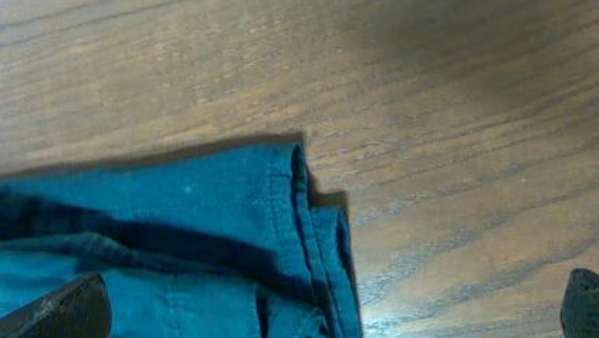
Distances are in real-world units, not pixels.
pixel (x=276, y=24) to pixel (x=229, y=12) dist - 0.029 m.
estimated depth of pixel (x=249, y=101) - 0.250 m.
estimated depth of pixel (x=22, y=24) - 0.298 m.
